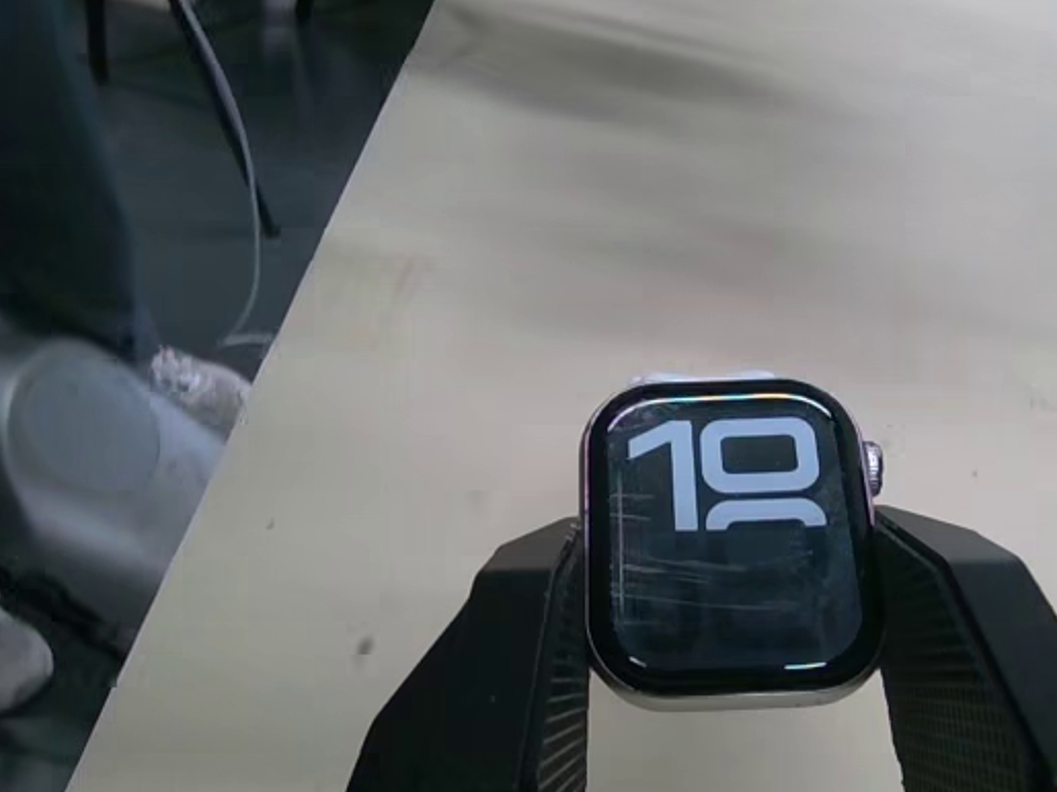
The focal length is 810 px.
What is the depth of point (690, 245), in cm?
25.9
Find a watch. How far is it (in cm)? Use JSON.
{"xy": [731, 585], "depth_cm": 9.1}
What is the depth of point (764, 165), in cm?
29.9
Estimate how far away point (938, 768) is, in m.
0.075
